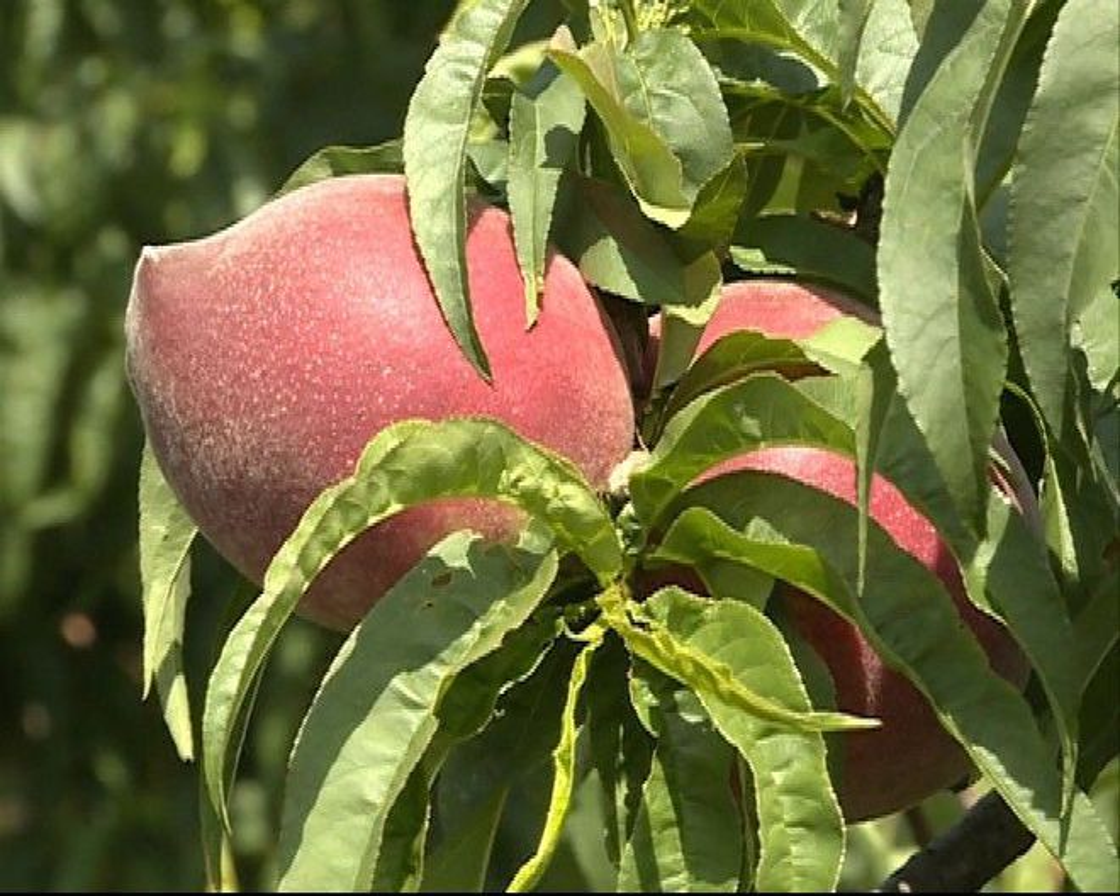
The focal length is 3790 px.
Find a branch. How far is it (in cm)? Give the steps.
Pixel: (964, 852)
Opposite edges: (876, 891), (1020, 822)
Span in pixels = √((1020 − 876)² + (891 − 822)²) = 160 px
Real span ≈ 2.8 cm
Depth = focal length × real span ÷ span in pixels = 3790 × 2.8 ÷ 160 = 66.3 cm
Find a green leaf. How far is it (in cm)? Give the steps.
Pixel: (907, 645)
Opposite edges: (737, 476), (1117, 869)
Span in pixels = √((1117 − 737)² + (869 − 476)²) = 547 px
Real span ≈ 7.7 cm
Depth = focal length × real span ÷ span in pixels = 3790 × 7.7 ÷ 547 = 53.4 cm
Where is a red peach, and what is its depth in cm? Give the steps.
Pixel: (353, 369)
Opposite edges: (129, 375), (621, 365)
Span in pixels = √((621 − 129)² + (375 − 365)²) = 492 px
Real span ≈ 7.2 cm
Depth = focal length × real span ÷ span in pixels = 3790 × 7.2 ÷ 492 = 55.5 cm
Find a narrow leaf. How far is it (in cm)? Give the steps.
Pixel: (379, 498)
Opposite edges: (209, 688), (542, 450)
Span in pixels = √((542 − 209)² + (688 − 450)²) = 409 px
Real span ≈ 5.7 cm
Depth = focal length × real span ÷ span in pixels = 3790 × 5.7 ÷ 409 = 52.8 cm
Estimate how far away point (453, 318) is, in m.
0.54
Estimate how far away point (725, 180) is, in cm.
57.3
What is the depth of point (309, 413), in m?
0.55
